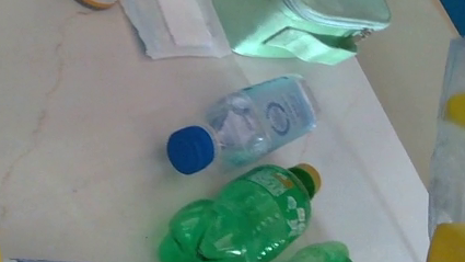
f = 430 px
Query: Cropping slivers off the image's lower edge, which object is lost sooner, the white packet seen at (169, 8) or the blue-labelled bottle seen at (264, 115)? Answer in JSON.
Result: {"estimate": "the blue-labelled bottle"}
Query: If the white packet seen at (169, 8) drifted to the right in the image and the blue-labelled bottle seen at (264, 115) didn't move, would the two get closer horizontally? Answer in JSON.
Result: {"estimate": "yes"}
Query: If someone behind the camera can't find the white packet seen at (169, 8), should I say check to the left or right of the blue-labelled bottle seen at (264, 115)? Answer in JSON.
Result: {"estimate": "left"}
